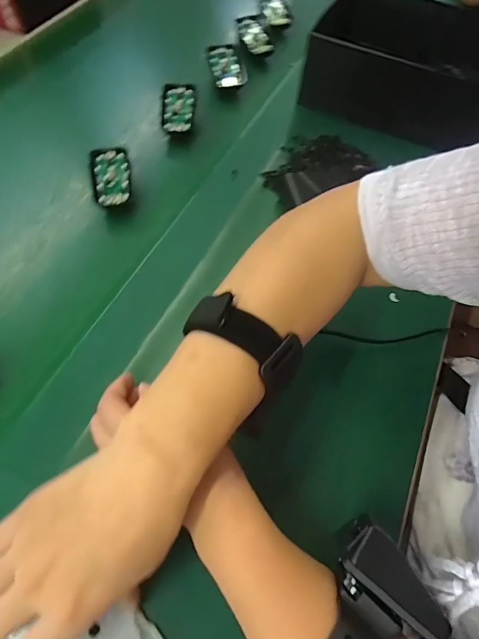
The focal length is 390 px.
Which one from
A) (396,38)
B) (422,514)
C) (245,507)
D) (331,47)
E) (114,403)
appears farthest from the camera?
(396,38)

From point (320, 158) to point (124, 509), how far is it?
0.429m

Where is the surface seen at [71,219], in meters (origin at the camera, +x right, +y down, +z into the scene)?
(-0.180, -0.107, 0.420)

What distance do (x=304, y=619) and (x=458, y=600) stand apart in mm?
89

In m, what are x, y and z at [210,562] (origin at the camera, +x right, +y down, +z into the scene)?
(-0.017, 0.143, 0.230)

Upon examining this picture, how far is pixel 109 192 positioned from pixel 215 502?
33.6 cm

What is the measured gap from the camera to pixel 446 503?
31.3cm

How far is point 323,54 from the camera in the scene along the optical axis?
47.5 centimetres

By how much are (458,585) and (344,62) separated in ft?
1.715

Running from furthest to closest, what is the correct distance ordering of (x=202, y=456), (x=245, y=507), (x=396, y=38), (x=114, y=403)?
1. (x=396, y=38)
2. (x=114, y=403)
3. (x=245, y=507)
4. (x=202, y=456)

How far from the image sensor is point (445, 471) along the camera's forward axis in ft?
1.072

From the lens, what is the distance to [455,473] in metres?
0.319

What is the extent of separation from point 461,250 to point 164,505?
208 mm

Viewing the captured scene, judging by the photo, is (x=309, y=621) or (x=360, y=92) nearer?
(x=309, y=621)

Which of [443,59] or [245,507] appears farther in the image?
[443,59]

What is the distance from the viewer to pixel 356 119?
53.1 centimetres

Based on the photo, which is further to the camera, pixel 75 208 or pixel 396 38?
pixel 396 38

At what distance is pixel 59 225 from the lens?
0.418m

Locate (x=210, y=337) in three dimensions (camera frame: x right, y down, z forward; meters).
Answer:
(-0.016, 0.010, 0.222)

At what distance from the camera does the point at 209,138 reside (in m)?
0.513

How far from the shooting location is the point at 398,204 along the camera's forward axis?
0.231 metres

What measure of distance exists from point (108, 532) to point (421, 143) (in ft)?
1.834

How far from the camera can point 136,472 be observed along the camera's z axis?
0.196m
